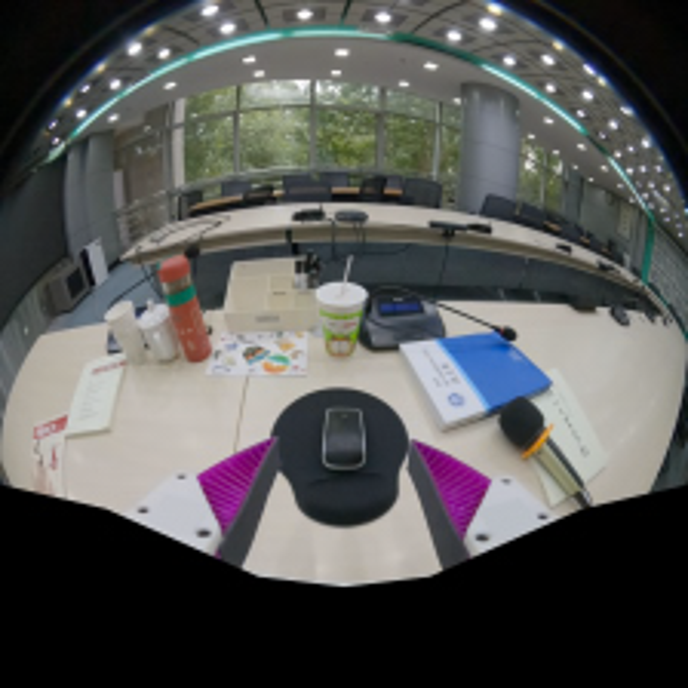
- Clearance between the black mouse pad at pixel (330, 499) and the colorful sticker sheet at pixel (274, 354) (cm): 6.7
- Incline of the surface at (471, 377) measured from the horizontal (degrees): 1
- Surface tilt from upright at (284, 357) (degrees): 89
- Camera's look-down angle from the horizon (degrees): 38
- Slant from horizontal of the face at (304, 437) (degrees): 2
